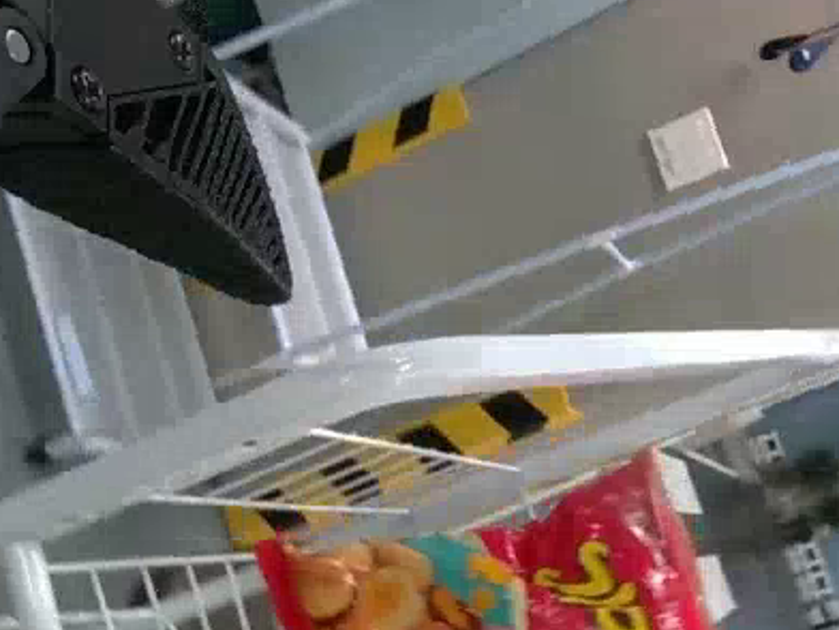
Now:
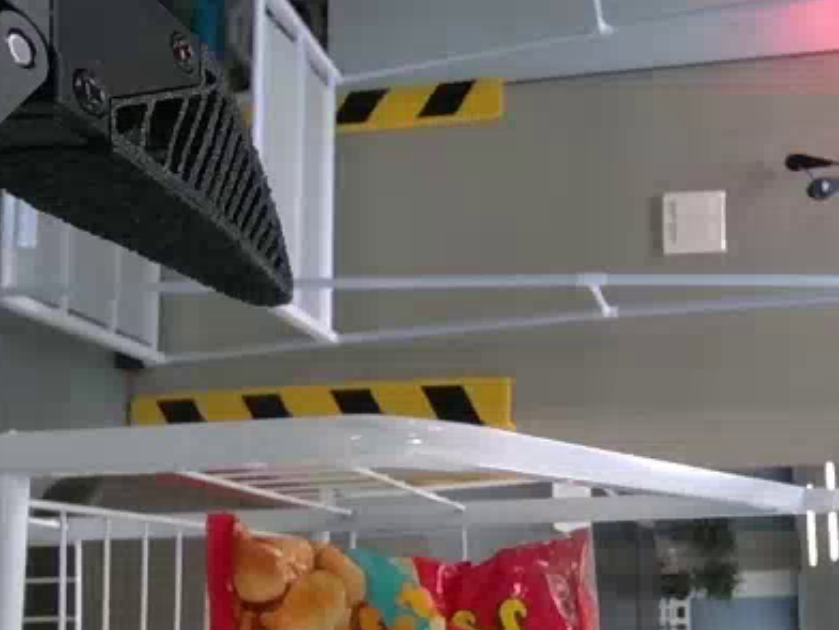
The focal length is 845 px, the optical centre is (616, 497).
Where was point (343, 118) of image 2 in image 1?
[325, 176]
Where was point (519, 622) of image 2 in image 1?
[602, 562]
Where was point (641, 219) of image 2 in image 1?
[634, 166]
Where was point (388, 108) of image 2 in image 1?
[363, 150]
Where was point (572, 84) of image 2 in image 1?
[526, 60]
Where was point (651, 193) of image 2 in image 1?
[636, 137]
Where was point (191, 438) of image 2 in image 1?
[167, 442]
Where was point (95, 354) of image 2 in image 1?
hidden
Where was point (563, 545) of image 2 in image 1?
[627, 471]
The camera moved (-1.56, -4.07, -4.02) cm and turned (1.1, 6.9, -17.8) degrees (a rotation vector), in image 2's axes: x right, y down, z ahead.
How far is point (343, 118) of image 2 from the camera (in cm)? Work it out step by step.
In image 1: (325, 176)
Lens distortion: small
Without the rotation = (325, 176) rotated by (-1.1, -6.9, 17.8) degrees = (327, 89)
Shift in y = 89 − 118 = -29 px
Pixels from centre = 89 − 497 = -408 px
Depth = (focal length × move down − pixels from centre × move ahead) / shift = (845 × (-4.07) − (-408) × (-4.02)) / (-29) = (-3439.15 − 1640.16) / (-29) = -5079.31 / (-29) = 175.1 cm
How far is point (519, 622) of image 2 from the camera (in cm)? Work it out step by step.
In image 1: (602, 562)
Lens distortion: small
Without the rotation = (602, 562) rotated by (-1.1, -6.9, 17.8) degrees = (479, 556)
Shift in y = 556 − 622 = -66 px
Pixels from centre = 556 − 497 = 59 px
Depth = (focal length × move down − pixels from centre × move ahead) / shift = (845 × (-4.07) − 59 × (-4.02)) / (-66) = (-3439.15 − (-237.18)) / (-66) = -3201.97 / (-66) = 48.5 cm
